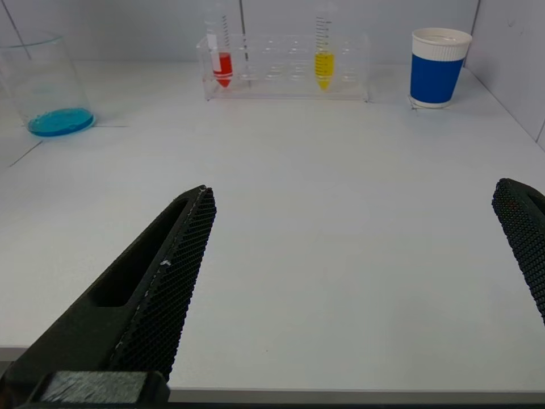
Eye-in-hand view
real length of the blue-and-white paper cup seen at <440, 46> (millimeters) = 109
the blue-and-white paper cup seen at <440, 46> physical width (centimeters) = 6.3
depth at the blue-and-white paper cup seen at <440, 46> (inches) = 18.1
